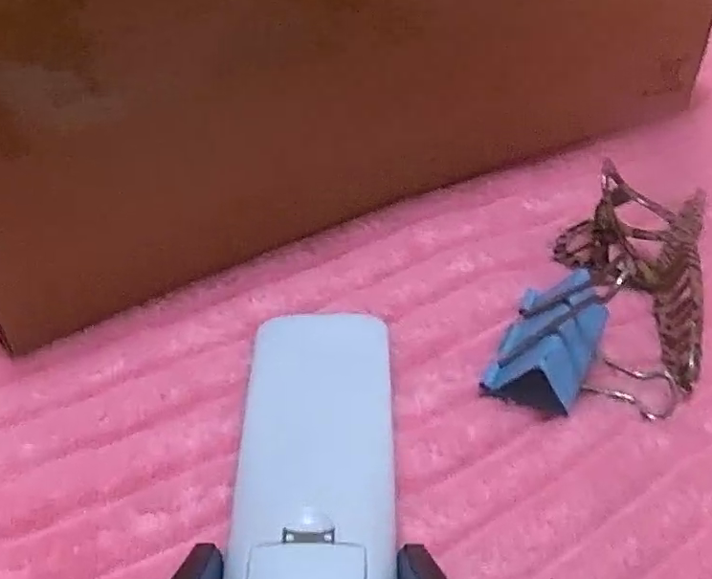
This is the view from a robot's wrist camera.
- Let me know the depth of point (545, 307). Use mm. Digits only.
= 199
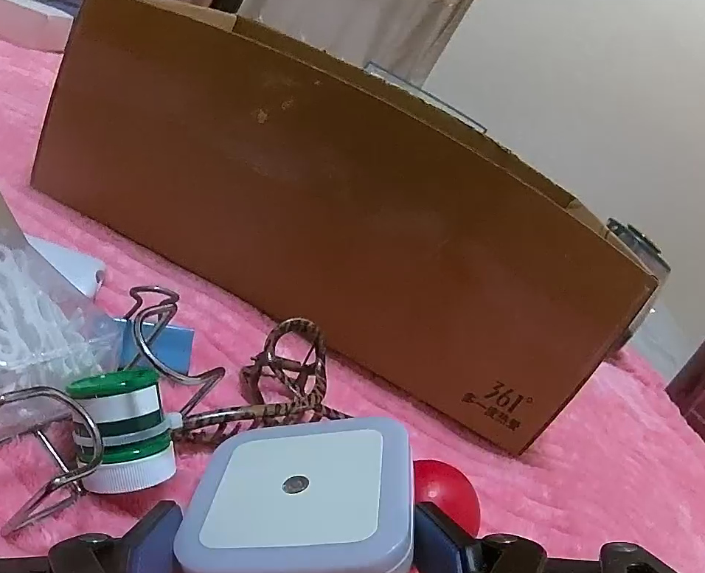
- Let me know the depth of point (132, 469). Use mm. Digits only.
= 137
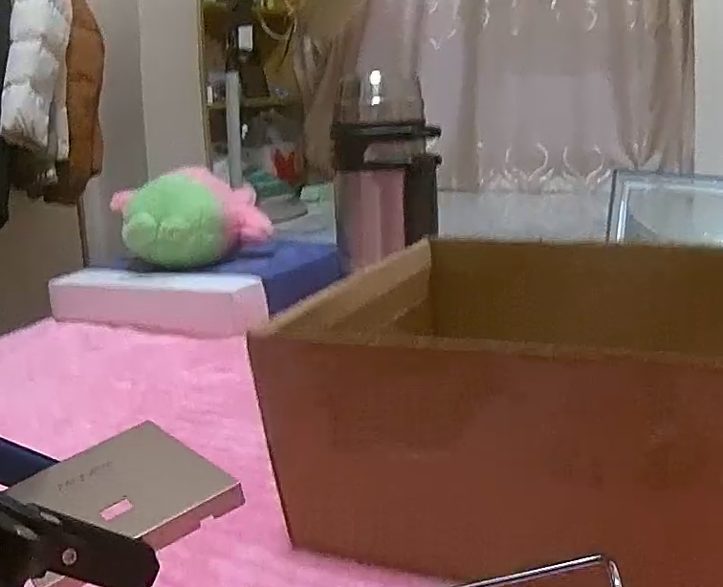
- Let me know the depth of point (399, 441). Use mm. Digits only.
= 319
